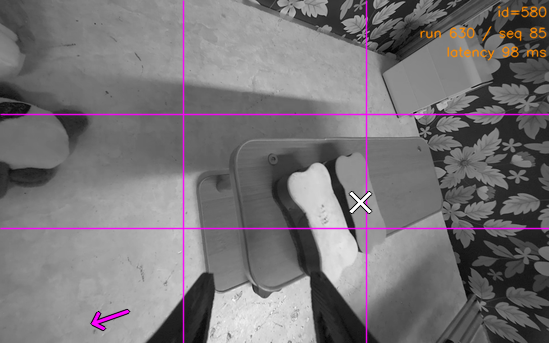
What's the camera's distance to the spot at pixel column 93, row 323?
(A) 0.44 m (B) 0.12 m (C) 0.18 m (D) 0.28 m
C
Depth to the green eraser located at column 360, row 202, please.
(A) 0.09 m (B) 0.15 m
B
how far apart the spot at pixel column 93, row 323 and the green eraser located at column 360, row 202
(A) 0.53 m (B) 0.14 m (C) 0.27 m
C
